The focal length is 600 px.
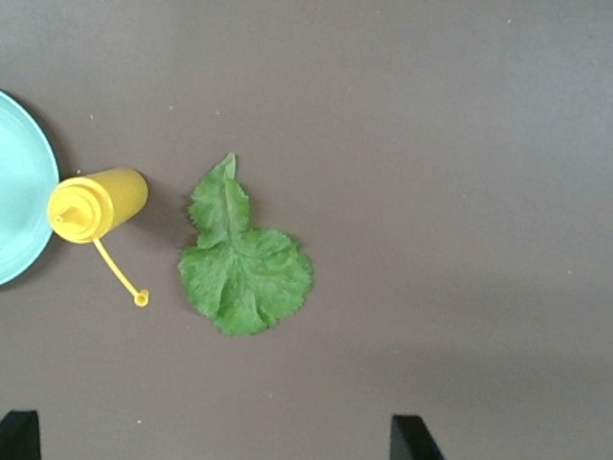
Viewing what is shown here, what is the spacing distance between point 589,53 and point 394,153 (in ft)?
0.645

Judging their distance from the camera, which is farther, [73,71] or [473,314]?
[473,314]

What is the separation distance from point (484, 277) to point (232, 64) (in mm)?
311

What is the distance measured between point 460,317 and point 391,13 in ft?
0.963

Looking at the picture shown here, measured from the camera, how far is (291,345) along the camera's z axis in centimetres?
58.8

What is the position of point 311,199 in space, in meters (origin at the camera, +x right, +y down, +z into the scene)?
(0.004, -0.028, 0.563)

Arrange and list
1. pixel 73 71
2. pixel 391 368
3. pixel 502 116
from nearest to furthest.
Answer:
pixel 73 71 → pixel 502 116 → pixel 391 368

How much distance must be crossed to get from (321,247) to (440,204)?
0.389 feet

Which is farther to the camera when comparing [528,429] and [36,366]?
[528,429]

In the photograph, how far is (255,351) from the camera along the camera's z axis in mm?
587

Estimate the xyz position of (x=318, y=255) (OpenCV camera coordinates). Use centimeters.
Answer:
(1.1, 2.4, 57.4)

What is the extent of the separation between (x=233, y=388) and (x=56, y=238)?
226mm

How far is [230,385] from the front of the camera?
592 mm

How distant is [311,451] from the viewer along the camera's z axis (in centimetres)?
60.9

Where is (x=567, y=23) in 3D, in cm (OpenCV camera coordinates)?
(23.5, -18.6, 54.9)

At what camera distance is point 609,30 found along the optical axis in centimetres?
55.3

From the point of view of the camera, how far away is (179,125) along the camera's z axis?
21.35 inches

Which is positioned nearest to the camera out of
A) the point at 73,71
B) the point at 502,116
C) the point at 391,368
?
the point at 73,71

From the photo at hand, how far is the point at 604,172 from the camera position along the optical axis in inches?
22.67

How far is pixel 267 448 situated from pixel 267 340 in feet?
0.375

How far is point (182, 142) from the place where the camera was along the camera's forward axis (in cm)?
54.6

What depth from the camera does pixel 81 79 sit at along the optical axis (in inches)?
20.79
